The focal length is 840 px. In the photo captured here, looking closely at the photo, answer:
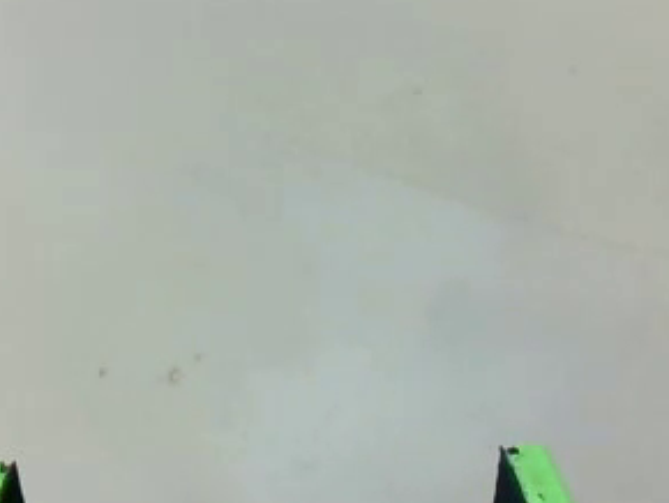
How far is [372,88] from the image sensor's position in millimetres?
289

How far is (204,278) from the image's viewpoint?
27.8 cm

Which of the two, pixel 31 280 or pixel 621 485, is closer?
pixel 621 485

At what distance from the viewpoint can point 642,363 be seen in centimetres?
23.9

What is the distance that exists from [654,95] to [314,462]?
16.2 centimetres

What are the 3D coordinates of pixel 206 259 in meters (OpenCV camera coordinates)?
(-0.043, 0.003, 0.280)

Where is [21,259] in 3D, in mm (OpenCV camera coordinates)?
(-115, 3, 297)

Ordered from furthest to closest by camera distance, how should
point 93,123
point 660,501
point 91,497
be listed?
point 93,123
point 91,497
point 660,501

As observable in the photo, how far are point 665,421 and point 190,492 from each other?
0.147 m

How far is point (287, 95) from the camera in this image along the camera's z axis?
0.968ft

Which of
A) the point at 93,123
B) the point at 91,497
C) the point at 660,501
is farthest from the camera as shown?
the point at 93,123

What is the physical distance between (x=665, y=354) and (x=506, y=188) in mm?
72

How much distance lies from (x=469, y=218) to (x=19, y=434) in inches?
6.65

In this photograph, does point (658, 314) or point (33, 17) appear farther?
point (33, 17)

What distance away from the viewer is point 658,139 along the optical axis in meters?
0.260

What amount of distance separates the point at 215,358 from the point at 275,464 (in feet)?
0.132

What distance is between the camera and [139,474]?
26.0 centimetres

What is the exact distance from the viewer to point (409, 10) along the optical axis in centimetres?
29.6

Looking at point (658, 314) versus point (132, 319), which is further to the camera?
point (132, 319)

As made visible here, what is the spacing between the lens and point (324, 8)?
0.999ft

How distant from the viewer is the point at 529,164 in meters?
0.267

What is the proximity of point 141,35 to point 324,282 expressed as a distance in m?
0.130

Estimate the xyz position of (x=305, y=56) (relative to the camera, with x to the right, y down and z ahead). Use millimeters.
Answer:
(-9, -70, 299)
